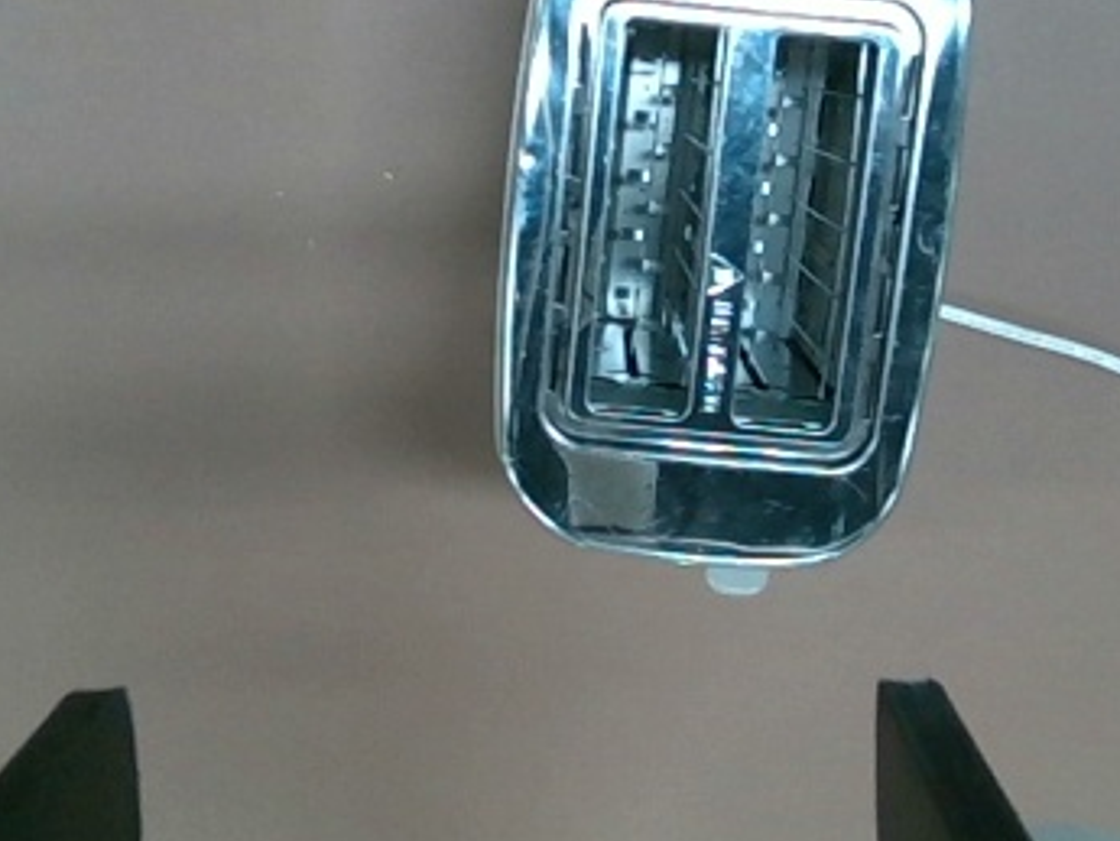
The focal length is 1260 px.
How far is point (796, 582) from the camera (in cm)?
63.7
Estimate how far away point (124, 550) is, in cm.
63.6
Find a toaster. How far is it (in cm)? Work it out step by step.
Position in the image: (732, 245)
Edge pixels: (507, 190), (949, 233)
Span in the image = √((949 − 507)² + (233 − 190)²) = 444 px
True span ≈ 15.4 cm
Depth = focal length × true span ÷ span in the image = 1260 × 15.4 ÷ 444 = 43.7 cm
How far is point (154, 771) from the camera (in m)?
0.652
